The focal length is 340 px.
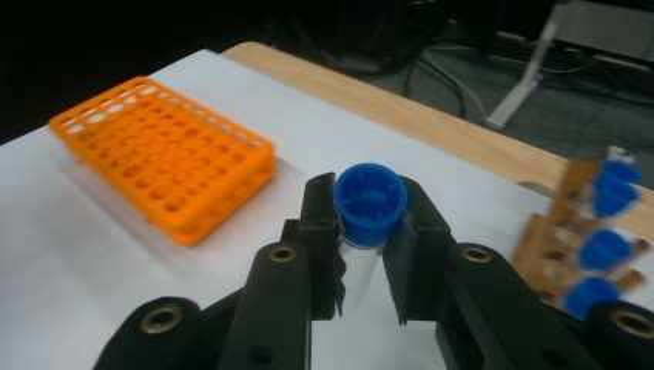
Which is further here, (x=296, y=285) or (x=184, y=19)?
(x=184, y=19)

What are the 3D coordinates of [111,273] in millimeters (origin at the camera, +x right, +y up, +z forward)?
(-190, -78, 295)

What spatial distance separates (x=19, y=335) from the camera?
0.262m

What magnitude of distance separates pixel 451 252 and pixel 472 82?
5.769 ft

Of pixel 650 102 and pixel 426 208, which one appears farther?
pixel 650 102

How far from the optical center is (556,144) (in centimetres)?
128.9

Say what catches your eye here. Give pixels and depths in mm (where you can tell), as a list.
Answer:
- smooth orange plastic perforated rack (162, 165): 318 mm
- matt white tabletop (70, 255): 309 mm
- clear blue-capped tube (370, 202)
- varnished brown wooden rack (543, 241): 204 mm

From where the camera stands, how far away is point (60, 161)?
393 millimetres

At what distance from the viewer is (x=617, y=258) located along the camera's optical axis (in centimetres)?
15.4

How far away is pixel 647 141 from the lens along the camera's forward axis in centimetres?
127.7

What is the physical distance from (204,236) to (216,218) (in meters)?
0.025

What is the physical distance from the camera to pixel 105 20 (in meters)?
0.927

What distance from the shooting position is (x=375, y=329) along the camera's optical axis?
0.841ft

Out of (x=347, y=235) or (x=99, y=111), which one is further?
(x=99, y=111)

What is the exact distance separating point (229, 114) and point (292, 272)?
41.6 centimetres

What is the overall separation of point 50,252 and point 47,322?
0.240 feet

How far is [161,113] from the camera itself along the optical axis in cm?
37.3

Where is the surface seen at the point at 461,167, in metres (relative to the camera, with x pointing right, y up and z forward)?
(0.150, 0.020, 0.367)
